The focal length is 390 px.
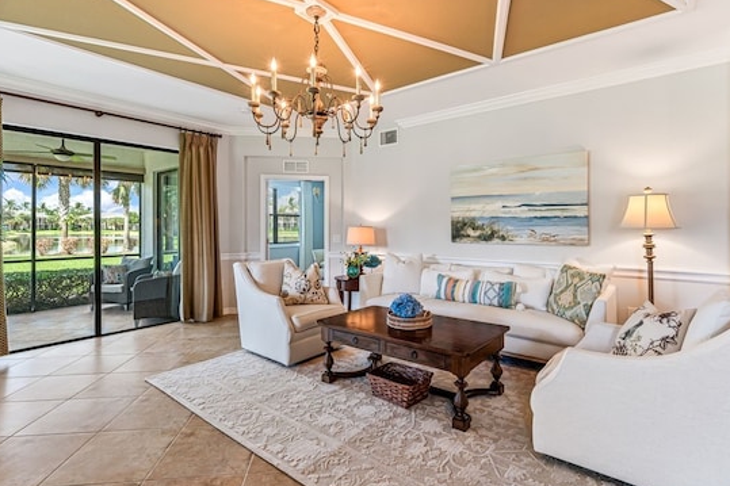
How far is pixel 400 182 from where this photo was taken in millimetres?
5569

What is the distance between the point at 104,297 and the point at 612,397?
531 cm

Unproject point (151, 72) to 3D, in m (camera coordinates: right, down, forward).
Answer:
(-2.10, -1.69, 3.79)

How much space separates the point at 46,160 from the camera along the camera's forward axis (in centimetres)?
434

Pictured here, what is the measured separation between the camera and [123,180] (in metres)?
5.00

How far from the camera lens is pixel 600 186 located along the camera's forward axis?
12.9ft

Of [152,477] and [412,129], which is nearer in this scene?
[152,477]

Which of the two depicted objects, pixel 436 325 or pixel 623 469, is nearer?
pixel 623 469

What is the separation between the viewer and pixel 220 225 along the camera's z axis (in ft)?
19.1

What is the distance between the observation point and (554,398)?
2.05 m

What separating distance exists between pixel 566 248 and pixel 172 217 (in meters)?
5.06

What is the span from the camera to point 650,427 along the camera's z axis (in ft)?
5.95

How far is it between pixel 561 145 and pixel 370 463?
12.0 feet

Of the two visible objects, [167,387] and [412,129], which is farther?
[412,129]

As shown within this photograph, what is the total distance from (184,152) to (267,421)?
4.05 m

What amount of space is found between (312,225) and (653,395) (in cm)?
663

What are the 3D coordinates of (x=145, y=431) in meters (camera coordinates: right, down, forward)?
(-1.42, 1.21, 2.60)

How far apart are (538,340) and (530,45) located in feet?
8.32

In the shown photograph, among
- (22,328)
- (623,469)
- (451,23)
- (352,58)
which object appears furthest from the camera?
(22,328)

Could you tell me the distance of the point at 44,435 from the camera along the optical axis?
2.57 meters

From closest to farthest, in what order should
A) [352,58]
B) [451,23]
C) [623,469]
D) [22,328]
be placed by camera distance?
1. [623,469]
2. [451,23]
3. [352,58]
4. [22,328]

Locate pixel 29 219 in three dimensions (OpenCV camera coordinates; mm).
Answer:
(-3656, -261, 4287)

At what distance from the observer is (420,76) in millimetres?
3857
